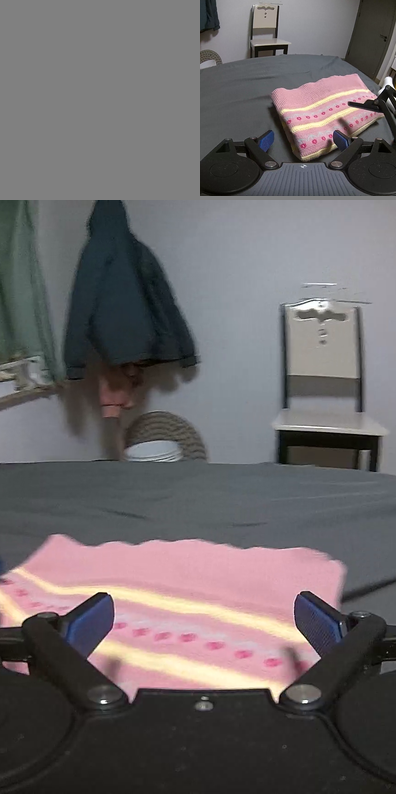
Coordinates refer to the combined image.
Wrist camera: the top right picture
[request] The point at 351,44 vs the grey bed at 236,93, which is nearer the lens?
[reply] The grey bed at 236,93
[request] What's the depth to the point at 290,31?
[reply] 1490 mm
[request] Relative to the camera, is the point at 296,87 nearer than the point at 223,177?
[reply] No
